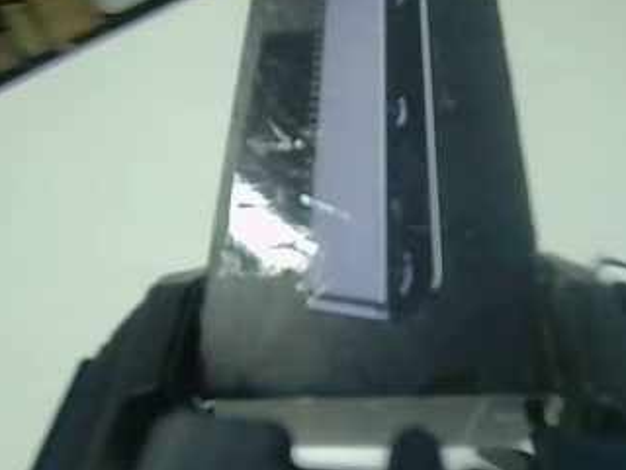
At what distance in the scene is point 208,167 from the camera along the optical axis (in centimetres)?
40.5

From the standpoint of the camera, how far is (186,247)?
0.343 meters

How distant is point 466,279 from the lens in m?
0.090

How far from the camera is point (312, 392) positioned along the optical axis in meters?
0.082

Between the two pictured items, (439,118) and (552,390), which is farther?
(439,118)

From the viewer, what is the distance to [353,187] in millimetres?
102

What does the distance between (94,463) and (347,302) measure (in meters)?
0.042

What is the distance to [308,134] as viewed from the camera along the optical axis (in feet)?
0.363

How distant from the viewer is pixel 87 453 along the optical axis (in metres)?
0.069

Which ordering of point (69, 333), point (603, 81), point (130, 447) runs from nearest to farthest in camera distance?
point (130, 447) → point (69, 333) → point (603, 81)

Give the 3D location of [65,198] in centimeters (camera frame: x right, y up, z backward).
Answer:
(-16.4, 2.2, -41.1)

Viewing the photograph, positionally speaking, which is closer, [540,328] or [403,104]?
[540,328]

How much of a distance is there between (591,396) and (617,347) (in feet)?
0.038

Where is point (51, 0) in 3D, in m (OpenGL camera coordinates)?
(-0.983, 0.873, -2.457)

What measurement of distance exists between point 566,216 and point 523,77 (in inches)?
6.12

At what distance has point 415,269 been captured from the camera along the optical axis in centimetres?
9.2

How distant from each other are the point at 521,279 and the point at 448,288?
0.012 metres

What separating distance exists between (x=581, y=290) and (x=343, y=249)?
0.039 metres

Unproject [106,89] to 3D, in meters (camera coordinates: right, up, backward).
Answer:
(-0.173, 0.120, -0.533)

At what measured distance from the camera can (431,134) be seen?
0.108 meters

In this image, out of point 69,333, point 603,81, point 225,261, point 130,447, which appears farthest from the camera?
point 603,81

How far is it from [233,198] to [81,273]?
27.1 centimetres

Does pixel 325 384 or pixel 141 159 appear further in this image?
pixel 141 159
